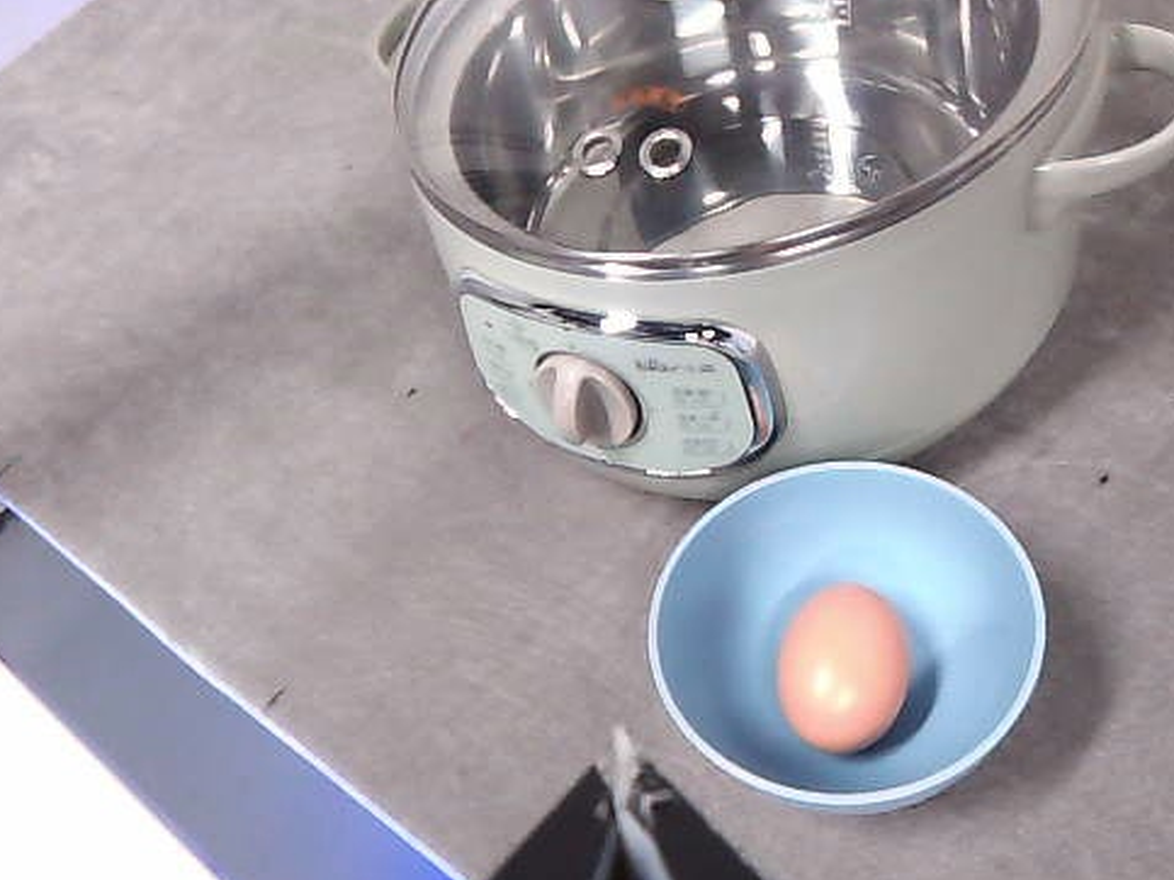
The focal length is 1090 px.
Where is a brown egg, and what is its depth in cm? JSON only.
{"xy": [844, 667], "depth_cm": 35.1}
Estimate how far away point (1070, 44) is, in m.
0.329
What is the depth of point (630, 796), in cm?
11.7
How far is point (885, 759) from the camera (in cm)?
35.6
